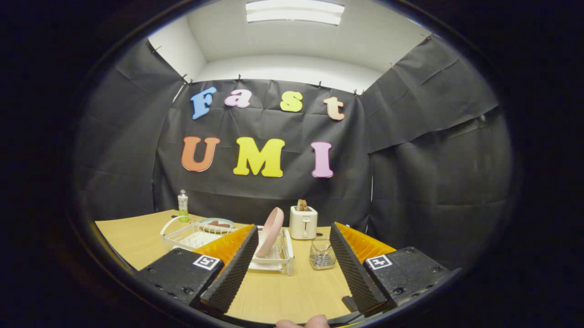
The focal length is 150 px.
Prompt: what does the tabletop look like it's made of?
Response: Light wood or wood laminate

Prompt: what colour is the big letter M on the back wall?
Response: Yellow

Prompt: For the small bottle at (x=183, y=207) and the white tray at (x=191, y=234), whose distance to the camera is larger?
Response: small bottle

Prompt: Range to the point at (x=319, y=180) (cm)? Just the number.
Response: 106.3

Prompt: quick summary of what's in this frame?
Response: A fisheye view past two gripper jaws of a table with a toaster, a bottle, a clear glass and some racks or trays, in front of dark sheeting with colourful letters spelling Fast UMI.

Prompt: Distance of the point at (x=398, y=176) from the lens (cm)? Just the number.
Response: 79.8

Prompt: Work out how far the white toaster at (x=303, y=222) is from the camera's viewpoint. (Unit: cm) Just the number.
Response: 64.1

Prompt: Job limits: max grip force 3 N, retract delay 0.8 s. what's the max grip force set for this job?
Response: The max grip force is 3 N.

